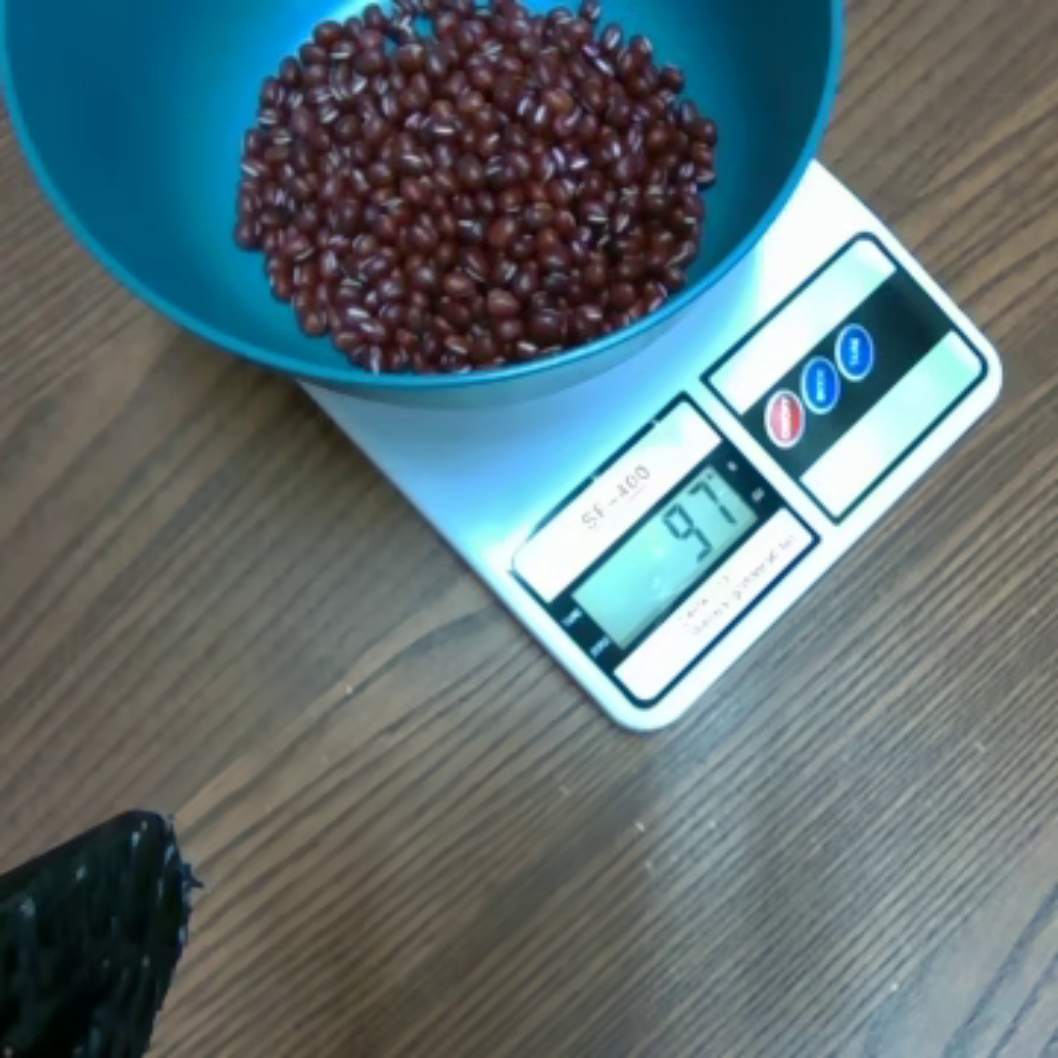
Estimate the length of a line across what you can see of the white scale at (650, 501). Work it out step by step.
Physical span ≈ 15.1 cm
Edge pixels: (476, 569), (867, 208)
Span in pixels = √((867 − 476)² + (569 − 208)²) = 532 px
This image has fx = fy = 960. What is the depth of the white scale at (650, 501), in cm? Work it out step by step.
Distance = focal length × physical span / span in pixels = 960 × 15.1 / 532 = 27.2 cm
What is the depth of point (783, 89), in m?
0.216
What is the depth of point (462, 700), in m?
0.262
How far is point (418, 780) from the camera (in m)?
0.257
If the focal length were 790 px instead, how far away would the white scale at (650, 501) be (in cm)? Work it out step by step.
Distance = focal length × physical span / span in pixels = 790 × 15.1 / 532 = 22.4 cm
